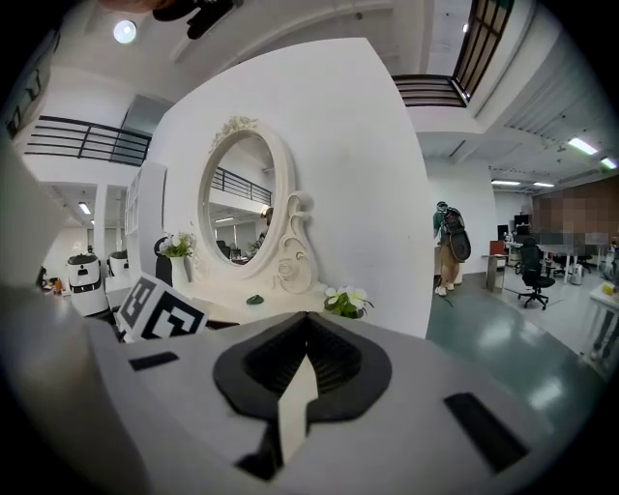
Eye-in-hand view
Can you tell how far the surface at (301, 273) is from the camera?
About 44.3 centimetres
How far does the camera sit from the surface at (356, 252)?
About 42.7 centimetres
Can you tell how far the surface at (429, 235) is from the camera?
About 34.6 centimetres
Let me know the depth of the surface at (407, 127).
About 34.0 centimetres
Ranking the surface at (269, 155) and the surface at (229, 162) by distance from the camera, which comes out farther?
The surface at (229, 162)
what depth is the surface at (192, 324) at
About 11.6 centimetres
